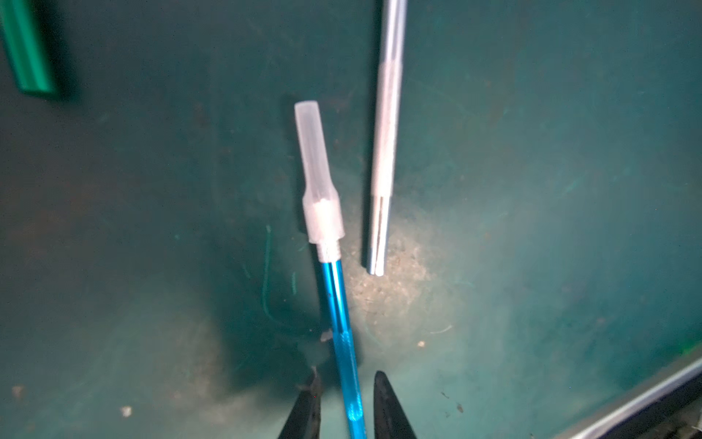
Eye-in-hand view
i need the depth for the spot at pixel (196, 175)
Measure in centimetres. I'd say 7.9cm.
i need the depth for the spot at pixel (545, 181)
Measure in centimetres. I'd say 11.0cm.
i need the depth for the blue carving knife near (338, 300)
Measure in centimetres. I'd say 9.3cm.
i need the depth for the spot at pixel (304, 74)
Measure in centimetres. I'd say 8.0cm.
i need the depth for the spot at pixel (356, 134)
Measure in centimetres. I'd say 8.8cm.
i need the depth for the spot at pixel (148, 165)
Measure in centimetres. I'd say 7.5cm.
